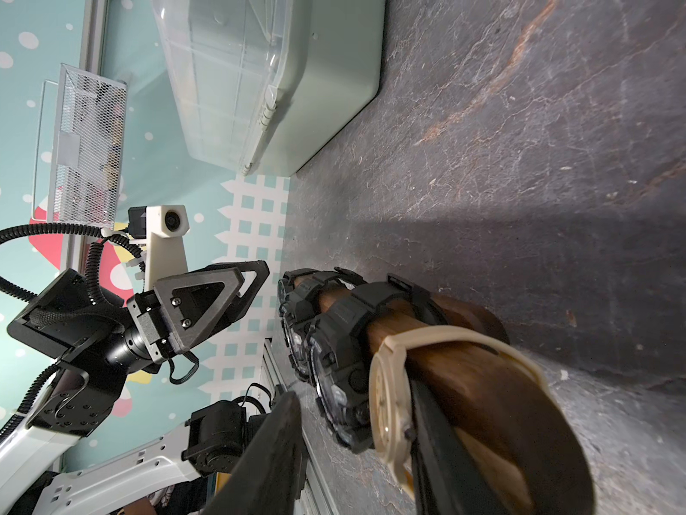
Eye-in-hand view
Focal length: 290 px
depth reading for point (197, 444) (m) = 0.433
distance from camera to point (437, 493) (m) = 0.068
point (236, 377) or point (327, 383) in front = point (327, 383)
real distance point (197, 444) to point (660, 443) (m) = 0.503
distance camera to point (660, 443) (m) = 0.104
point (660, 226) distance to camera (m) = 0.107
